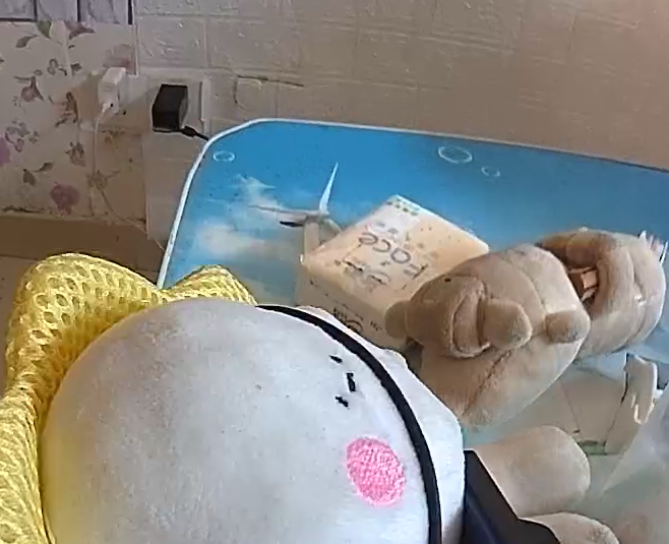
What distance is the spot at [166, 156] from the camera at? Tell me briefly.
Roughly 35.6 inches from the viewpoint.
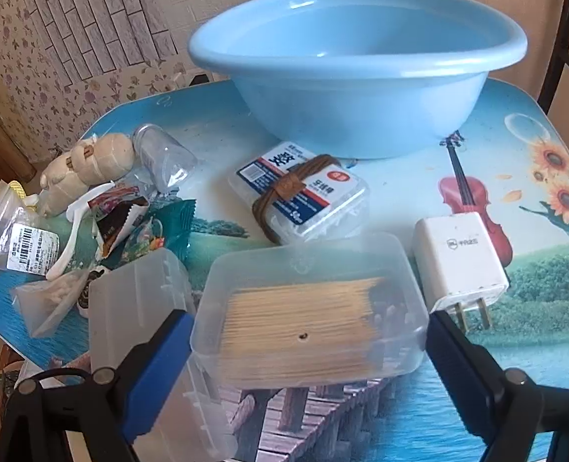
What distance is the spot at [87, 43] from the camera at? Tell me briefly.
Roughly 30.7 inches from the viewpoint.
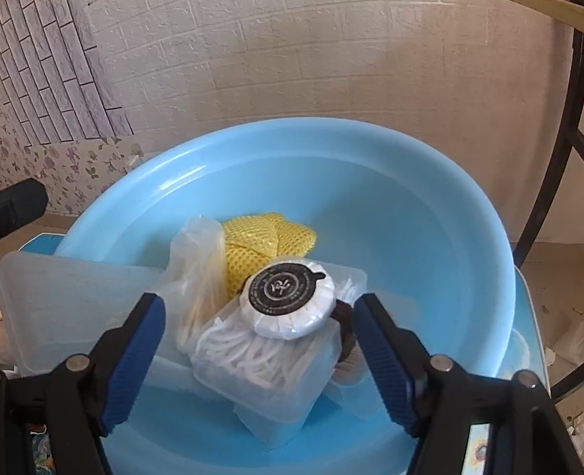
What distance is the spot at [109, 249] from the camera at? Tell me briefly.
Roughly 7.8 inches from the viewpoint.
